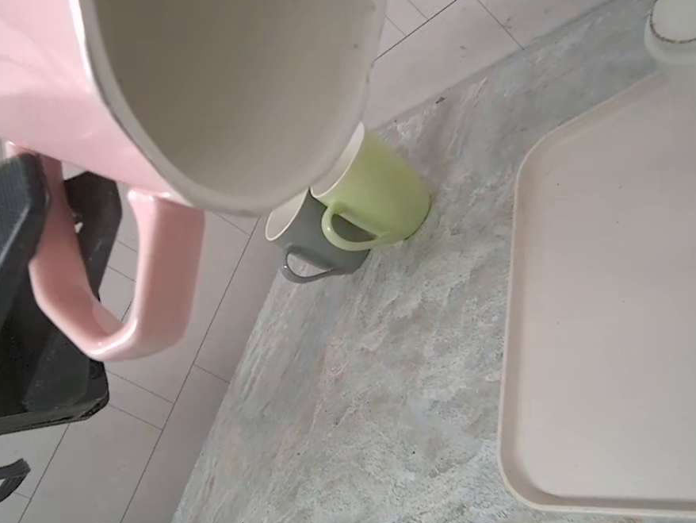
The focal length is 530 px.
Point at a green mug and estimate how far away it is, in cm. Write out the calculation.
Location: (374, 193)
Edge pixels: (337, 246), (402, 158)
Span in the image = √((402 - 337)² + (246 - 158)²) = 109 px
Real span ≈ 10.5 cm
Depth = focal length · real span / span in the image = 530 · 10.5 / 109 = 51.1 cm
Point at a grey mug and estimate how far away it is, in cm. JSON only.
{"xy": [295, 232], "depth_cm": 58.2}
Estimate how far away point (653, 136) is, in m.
0.365
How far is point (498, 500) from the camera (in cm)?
33.4
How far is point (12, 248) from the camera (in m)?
0.137
